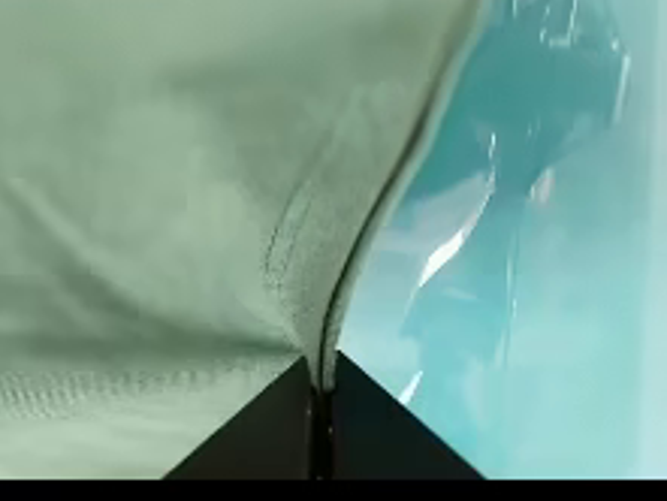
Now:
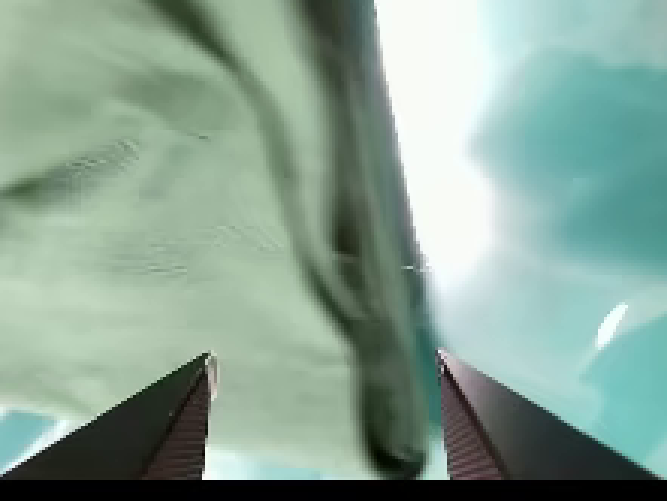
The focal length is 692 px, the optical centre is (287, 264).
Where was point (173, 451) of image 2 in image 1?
on the gripper
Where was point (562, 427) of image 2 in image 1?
on the gripper
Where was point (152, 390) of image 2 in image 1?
on the gripper
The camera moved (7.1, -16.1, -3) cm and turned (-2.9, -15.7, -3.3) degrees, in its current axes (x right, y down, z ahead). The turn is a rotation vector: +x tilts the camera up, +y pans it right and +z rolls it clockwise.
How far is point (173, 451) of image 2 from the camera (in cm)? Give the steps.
In image 1: it moves with the camera, so can't triangulate
Depth ≈ 13.5 cm
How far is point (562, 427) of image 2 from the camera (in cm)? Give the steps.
In image 1: it moves with the camera, so can't triangulate
Depth ≈ 12.1 cm
